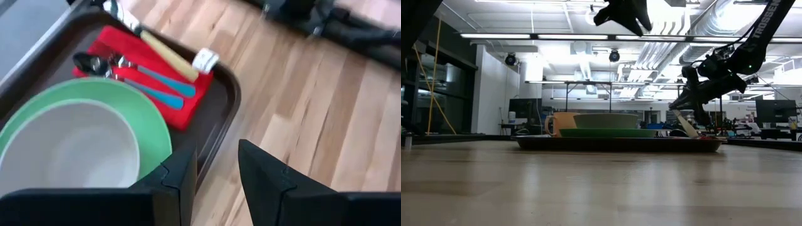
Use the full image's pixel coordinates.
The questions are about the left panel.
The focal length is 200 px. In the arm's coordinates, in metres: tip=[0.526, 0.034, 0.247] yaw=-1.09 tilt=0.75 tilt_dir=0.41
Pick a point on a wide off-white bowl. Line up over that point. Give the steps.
Wide off-white bowl: at (69, 151)
Where the gripper would land: (198, 183)
Gap right in the image: about -0.200 m
Gap up in the image: about 0.041 m
Image right, in the arm's axes = (cos(yaw), sin(yaw)) = (cos(-1.09), sin(-1.09)) = (0.462, -0.887)
Image up, in the arm's axes = (-sin(yaw), cos(yaw)) = (0.887, 0.462)
Move = gap right * image right + gap up * image up = -0.200 * (0.462, -0.887) + 0.041 * (0.887, 0.462) = (-0.056, 0.196) m
New position = tip + move = (0.526, 0.034) + (-0.056, 0.196) = (0.470, 0.230) m
Length of the move = sqrt((-0.056)^2 + 0.196^2) = 0.204 m
Lined up to begin with (within 0.02 m)? 0.204 >= 0.02, so no
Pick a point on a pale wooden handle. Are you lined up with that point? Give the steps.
Pale wooden handle: at (168, 55)
Where the gripper would land: (198, 183)
Gap right in the image: about -0.059 m
Gap up in the image: about 0.216 m
Image right, in the arm's axes = (cos(yaw), sin(yaw)) = (cos(-1.09), sin(-1.09)) = (0.462, -0.887)
Image up, in the arm's axes = (-sin(yaw), cos(yaw)) = (0.887, 0.462)
Move = gap right * image right + gap up * image up = -0.059 * (0.462, -0.887) + 0.216 * (0.887, 0.462) = (0.164, 0.152) m
New position = tip + move = (0.526, 0.034) + (0.164, 0.152) = (0.690, 0.186) m
Length of the move = sqrt(0.164^2 + 0.152^2) = 0.224 m
Lined up (within 0.02 m)? 0.224 >= 0.02, so no
